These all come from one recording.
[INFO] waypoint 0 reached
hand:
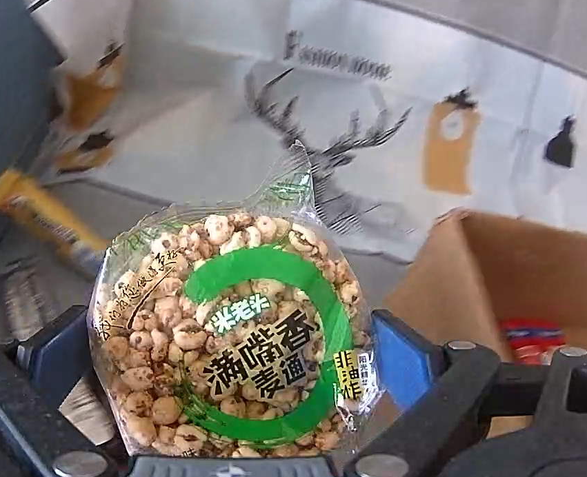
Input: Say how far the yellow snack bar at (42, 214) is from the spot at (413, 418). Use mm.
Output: around 317 mm
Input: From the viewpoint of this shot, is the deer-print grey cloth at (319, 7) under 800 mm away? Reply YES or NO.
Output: YES
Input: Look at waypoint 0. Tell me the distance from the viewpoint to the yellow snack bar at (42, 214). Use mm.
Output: around 324 mm
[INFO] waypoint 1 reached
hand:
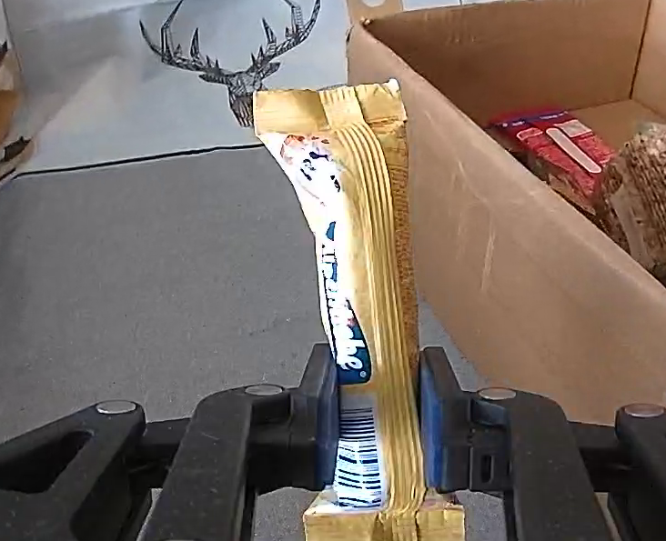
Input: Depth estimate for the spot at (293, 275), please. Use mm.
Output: around 420 mm
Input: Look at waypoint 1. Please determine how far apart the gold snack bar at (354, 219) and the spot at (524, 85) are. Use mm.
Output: around 407 mm
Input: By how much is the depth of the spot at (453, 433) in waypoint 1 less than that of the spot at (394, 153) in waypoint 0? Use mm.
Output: 468 mm
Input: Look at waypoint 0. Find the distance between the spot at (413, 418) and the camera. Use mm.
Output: around 76 mm
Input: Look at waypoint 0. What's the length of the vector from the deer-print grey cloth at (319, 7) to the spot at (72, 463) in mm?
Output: around 519 mm
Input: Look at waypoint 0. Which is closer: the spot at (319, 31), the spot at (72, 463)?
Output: the spot at (72, 463)
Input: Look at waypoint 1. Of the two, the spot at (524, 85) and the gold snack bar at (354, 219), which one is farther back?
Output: the spot at (524, 85)
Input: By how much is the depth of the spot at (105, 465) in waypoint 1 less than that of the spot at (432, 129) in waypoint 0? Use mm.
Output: 494 mm
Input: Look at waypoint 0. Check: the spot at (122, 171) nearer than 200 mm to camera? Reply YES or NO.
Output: NO
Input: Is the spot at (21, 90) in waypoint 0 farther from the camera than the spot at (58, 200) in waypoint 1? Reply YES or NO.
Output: NO
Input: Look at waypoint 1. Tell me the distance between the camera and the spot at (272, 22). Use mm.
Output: around 660 mm
